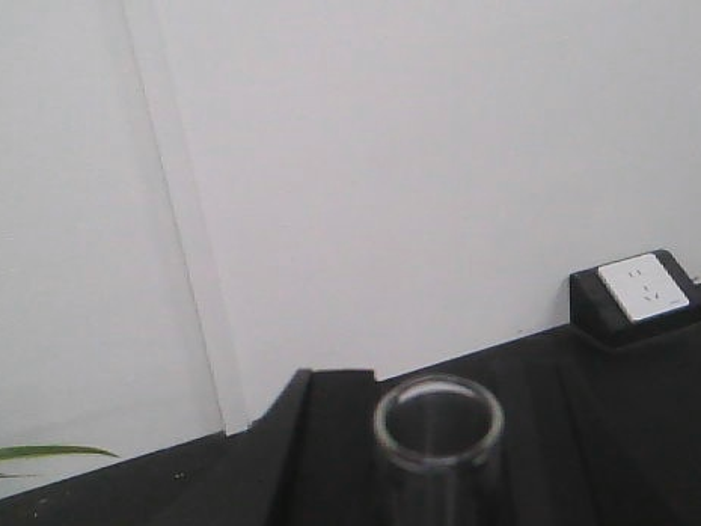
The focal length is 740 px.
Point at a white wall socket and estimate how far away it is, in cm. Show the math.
Position in the image: (639, 284)
Opposite edges: (623, 260), (661, 312)
Apparent size = sqrt((661 - 623)^2 + (312 - 260)^2) = 64 px
Real size: about 8.2 cm
Depth = focal length * real size / apparent size = 740 * 8.2 / 64 = 94.8 cm
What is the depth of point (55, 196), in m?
0.681
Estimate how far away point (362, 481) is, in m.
0.091
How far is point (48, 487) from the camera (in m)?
0.745
